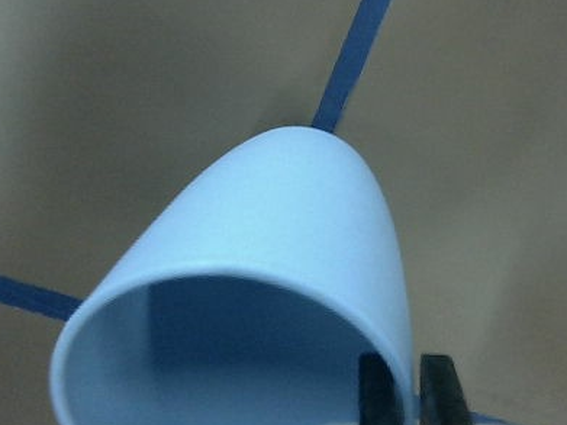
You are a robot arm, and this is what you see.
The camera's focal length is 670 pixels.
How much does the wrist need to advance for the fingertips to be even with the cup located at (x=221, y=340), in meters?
0.048 m
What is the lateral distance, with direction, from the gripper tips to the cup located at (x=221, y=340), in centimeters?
5.3 cm to the left
